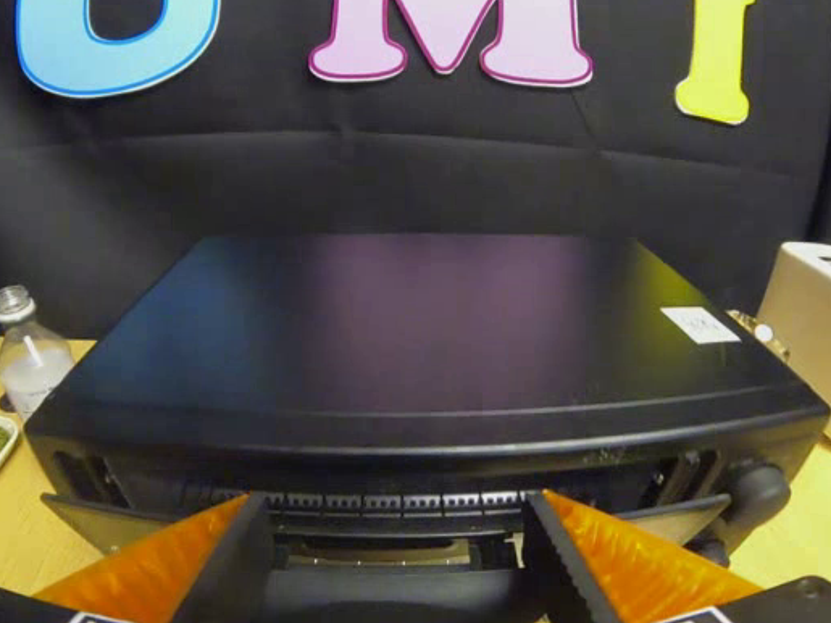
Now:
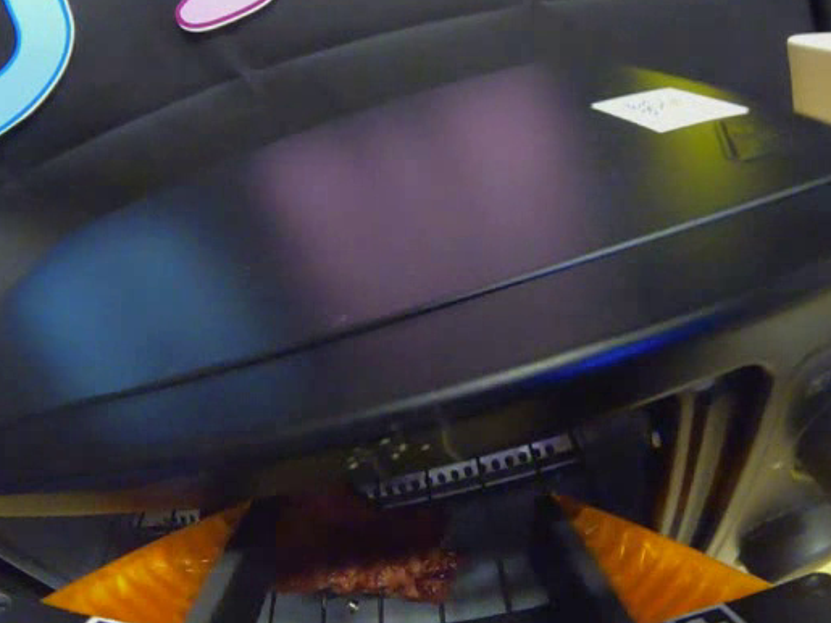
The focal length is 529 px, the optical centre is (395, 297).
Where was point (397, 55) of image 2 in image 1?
[470, 158]
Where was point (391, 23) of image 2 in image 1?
[478, 131]
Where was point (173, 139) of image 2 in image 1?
[258, 162]
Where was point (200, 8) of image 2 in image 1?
[333, 59]
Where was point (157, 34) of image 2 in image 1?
[285, 65]
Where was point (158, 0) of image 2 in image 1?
[300, 35]
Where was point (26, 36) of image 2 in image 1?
[170, 16]
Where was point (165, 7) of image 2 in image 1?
[303, 43]
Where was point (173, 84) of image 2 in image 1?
[278, 115]
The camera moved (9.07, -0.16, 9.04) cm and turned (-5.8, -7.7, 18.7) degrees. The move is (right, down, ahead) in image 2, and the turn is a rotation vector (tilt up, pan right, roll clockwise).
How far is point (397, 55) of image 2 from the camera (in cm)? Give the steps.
Match in image 1: (470, 158)
Lens distortion: too large to triangulate
Estimated depth ≈ 48.5 cm
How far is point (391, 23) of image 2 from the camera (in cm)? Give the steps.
Match in image 1: (478, 131)
Lens distortion: too large to triangulate
Estimated depth ≈ 46.6 cm
